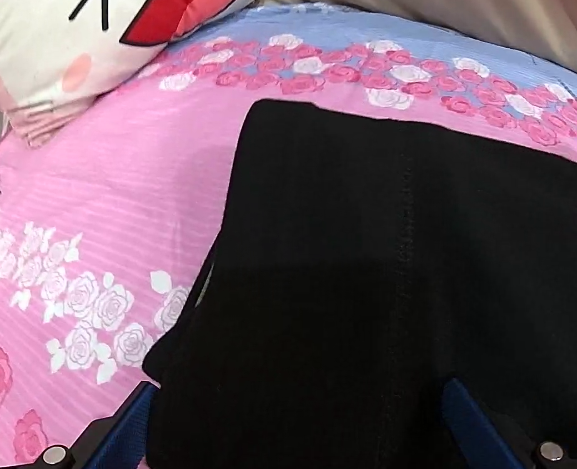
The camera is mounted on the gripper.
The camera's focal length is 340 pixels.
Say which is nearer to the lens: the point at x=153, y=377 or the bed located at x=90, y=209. the point at x=153, y=377
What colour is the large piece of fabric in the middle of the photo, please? The large piece of fabric is black.
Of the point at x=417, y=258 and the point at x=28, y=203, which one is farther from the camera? the point at x=28, y=203
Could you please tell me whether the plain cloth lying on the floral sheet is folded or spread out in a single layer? The cloth appears to be folded, with layers visible along its left edge.
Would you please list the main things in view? Black cloth, floral sheet, patterned pillow or cushion, gripper tips
